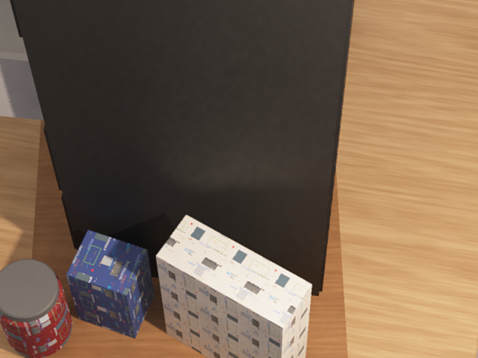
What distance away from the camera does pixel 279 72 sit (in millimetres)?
1221

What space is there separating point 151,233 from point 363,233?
28.9cm

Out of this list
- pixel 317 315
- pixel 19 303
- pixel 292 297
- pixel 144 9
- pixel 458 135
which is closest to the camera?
pixel 144 9

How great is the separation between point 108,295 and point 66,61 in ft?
1.175

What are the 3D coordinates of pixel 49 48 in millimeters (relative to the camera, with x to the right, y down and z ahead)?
(-175, -121, 1236)

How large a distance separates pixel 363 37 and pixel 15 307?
0.630m

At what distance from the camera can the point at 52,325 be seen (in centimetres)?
152.9

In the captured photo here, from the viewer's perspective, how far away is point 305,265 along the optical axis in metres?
1.558

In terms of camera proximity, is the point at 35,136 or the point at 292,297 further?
the point at 35,136

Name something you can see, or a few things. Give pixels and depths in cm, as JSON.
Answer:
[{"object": "jar", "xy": [33, 309], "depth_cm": 149.5}]

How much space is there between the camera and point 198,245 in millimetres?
1427

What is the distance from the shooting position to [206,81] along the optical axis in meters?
1.250

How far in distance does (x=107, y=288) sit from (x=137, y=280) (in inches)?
1.56

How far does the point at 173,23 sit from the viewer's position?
1.176 m

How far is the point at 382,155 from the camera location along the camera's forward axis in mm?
1728

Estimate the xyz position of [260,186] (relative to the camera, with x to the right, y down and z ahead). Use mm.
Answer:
(23, 8, 1411)

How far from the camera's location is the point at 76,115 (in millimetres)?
1335

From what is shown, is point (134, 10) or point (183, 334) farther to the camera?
point (183, 334)
